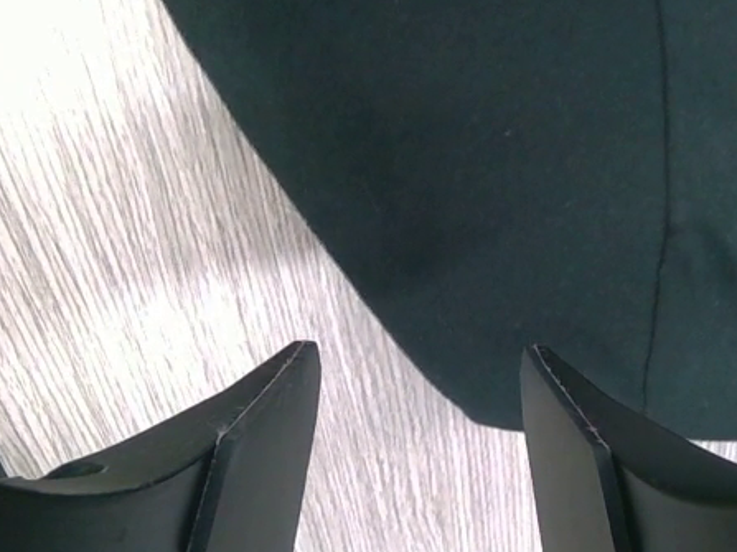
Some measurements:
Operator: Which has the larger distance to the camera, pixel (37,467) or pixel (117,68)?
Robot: Pixel (37,467) is more distant.
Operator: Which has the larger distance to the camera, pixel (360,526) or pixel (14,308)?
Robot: Pixel (360,526) is more distant.
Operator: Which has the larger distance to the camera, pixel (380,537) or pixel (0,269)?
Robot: Pixel (380,537) is more distant.
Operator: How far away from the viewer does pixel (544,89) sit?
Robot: I'd say 197mm.
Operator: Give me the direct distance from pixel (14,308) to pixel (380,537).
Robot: That's roughly 163mm.
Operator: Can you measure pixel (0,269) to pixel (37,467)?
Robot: Around 73mm.
